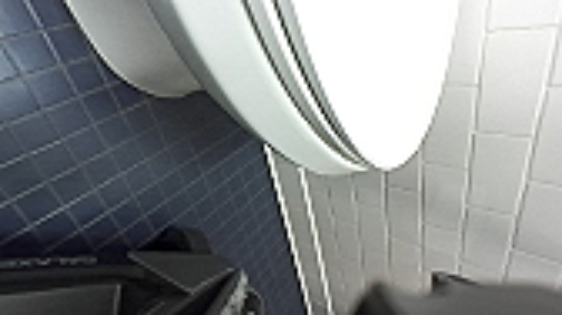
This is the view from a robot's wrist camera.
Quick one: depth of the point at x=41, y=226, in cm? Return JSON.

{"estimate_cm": 49.1}

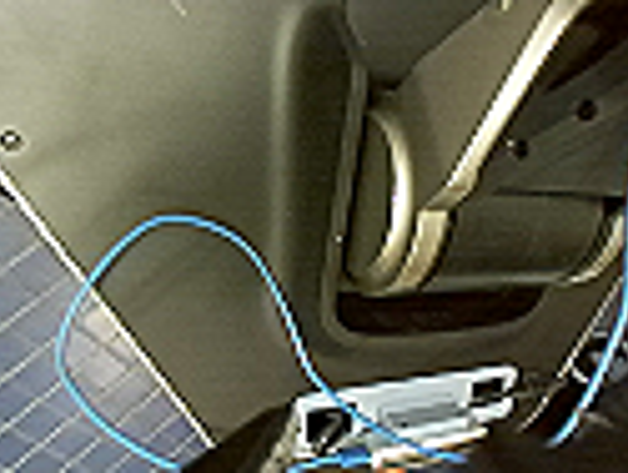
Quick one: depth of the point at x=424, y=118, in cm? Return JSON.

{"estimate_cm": 23.0}

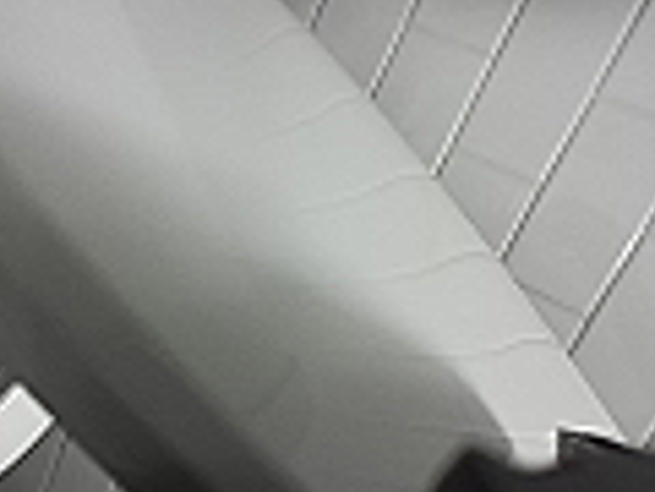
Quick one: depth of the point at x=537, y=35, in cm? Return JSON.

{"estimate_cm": 45.8}

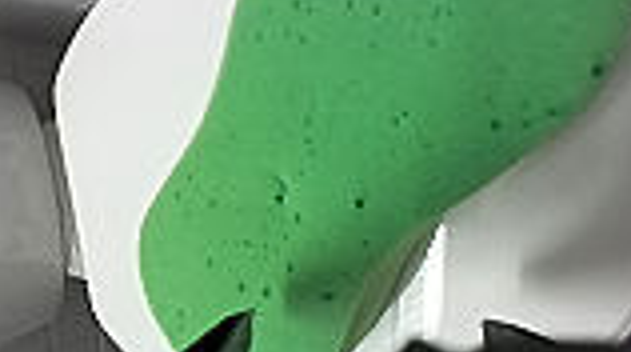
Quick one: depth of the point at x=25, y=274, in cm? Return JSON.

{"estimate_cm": 34.8}

